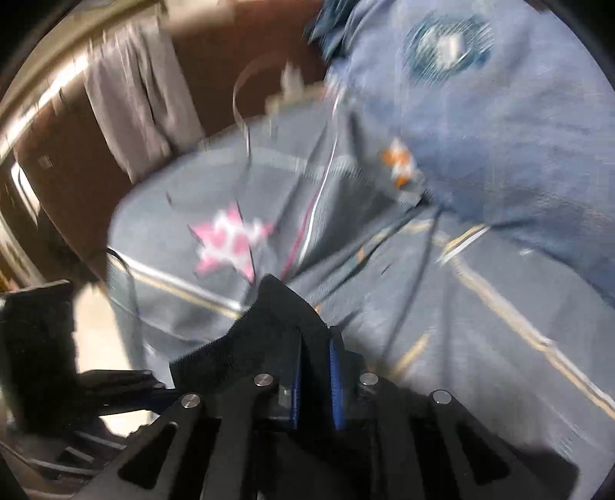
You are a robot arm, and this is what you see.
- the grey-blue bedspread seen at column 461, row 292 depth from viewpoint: 195 mm
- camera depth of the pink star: 254 mm
